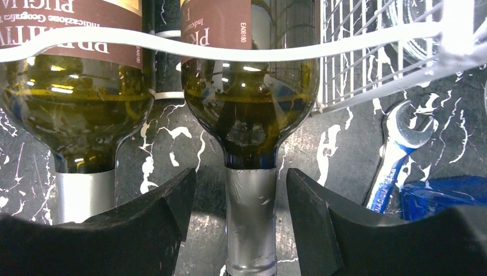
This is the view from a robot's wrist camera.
(1) How distant is the bottle at (x=76, y=91) from the gripper fingertips?
A: 18.0 centimeters B: 9.2 centimeters
Solution: B
(2) Where is the reddish label at (x=215, y=19) left-right relative to the gripper fingers, and how far? (Unit: cm)
Solution: 1.0 centimeters to the left
(3) What is the forward (approach-axis) distance from the jaw tips to the reddish label at (x=215, y=19)?
A: 2.5 centimeters B: 5.4 centimeters
Solution: A
